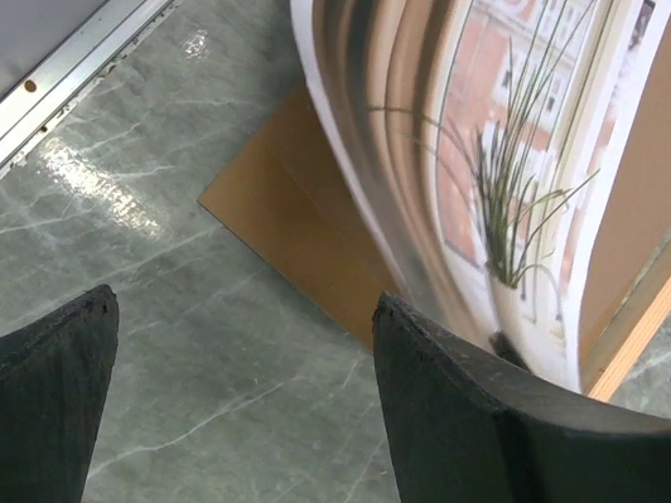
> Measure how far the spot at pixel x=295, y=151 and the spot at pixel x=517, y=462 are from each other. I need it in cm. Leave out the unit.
28.3
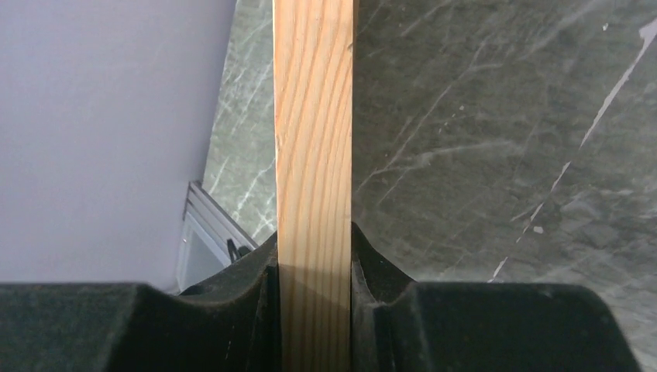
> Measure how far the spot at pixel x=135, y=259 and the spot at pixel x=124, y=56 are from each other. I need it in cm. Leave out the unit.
39.9
